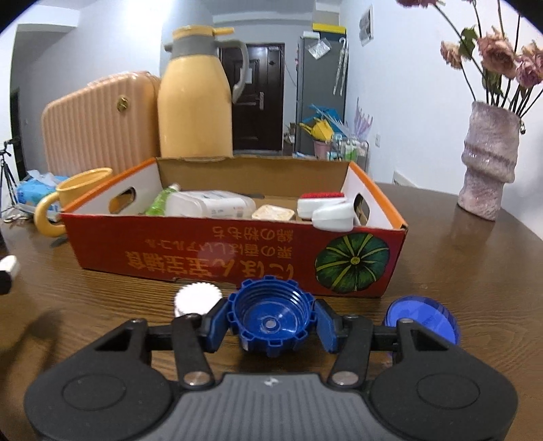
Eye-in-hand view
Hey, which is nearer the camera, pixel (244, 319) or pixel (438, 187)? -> pixel (244, 319)
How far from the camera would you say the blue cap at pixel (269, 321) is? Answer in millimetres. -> 138
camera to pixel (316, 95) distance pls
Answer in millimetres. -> 2457
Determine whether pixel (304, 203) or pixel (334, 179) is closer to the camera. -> pixel (304, 203)
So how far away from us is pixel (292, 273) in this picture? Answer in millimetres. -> 198
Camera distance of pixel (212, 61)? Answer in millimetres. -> 343
